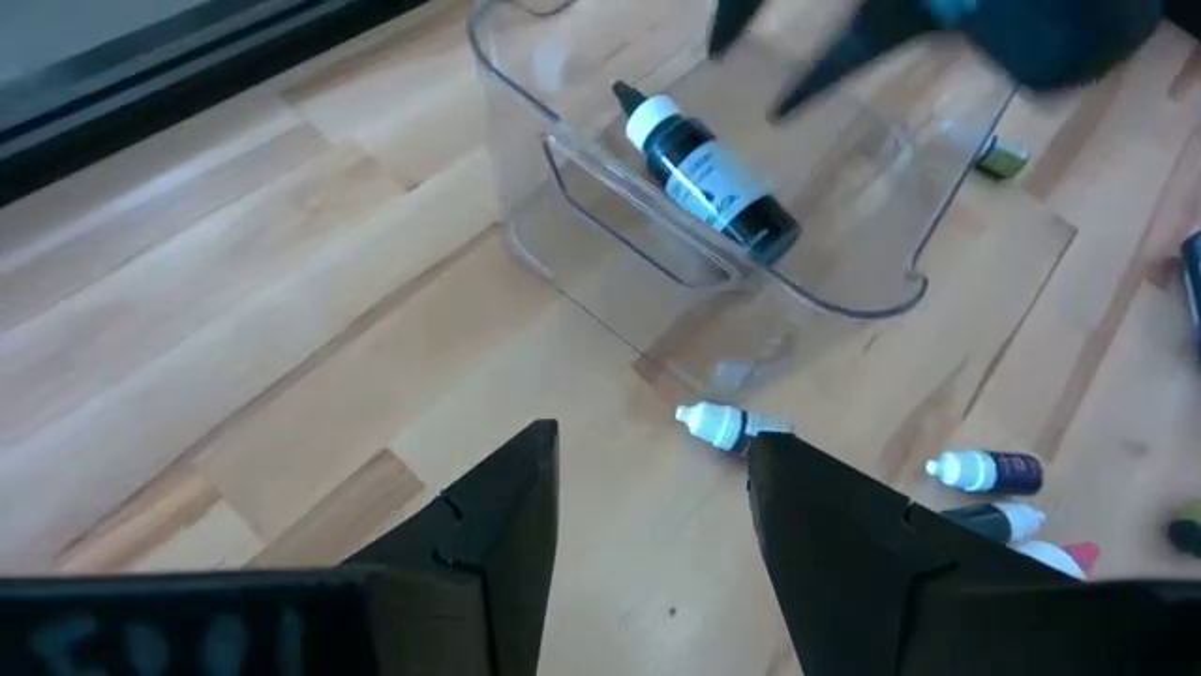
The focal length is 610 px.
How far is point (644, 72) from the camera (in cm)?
35.0
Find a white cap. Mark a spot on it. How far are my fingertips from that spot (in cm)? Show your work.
Where the fingertips would meet: at (662, 450), depth ≈ 11.0 cm
White cap: at (657, 109), depth ≈ 29.6 cm
Ahead = object depth − fingertip depth = 29.6 − 11.0 = 18.6 cm
Right of the fingertips ≈ 1.5 cm
Down from the fingertips ≈ -13.3 cm
Total distance = √(ahead² + right² + down²) = √(18.6² + 1.5² + (-13.3)²) = 22.9 cm
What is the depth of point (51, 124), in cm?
25.9
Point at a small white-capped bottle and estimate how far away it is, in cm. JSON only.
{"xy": [723, 425], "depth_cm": 24.9}
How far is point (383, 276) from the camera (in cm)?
26.7
